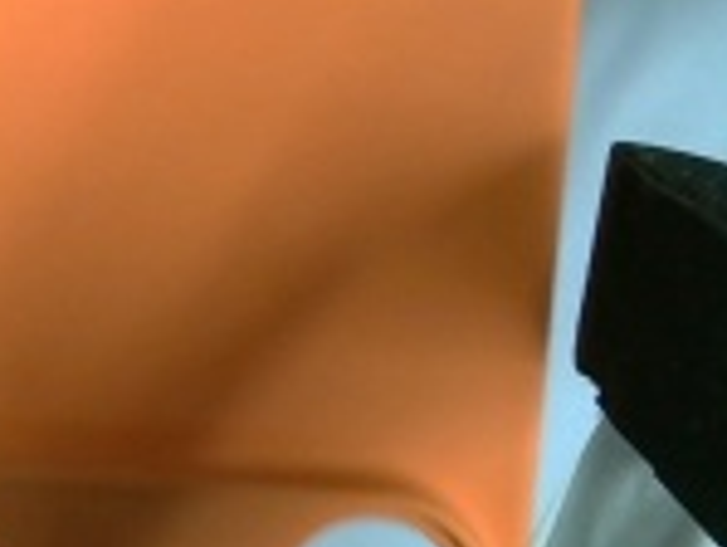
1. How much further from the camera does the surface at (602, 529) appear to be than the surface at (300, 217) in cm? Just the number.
20.8
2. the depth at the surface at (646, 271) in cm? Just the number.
8.8
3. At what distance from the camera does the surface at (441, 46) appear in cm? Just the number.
9.2
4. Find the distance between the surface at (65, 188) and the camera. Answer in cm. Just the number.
7.8
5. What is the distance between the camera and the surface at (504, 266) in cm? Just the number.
8.8
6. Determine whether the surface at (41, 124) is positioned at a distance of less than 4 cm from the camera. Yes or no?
No.
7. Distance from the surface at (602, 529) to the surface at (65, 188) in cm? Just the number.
24.3
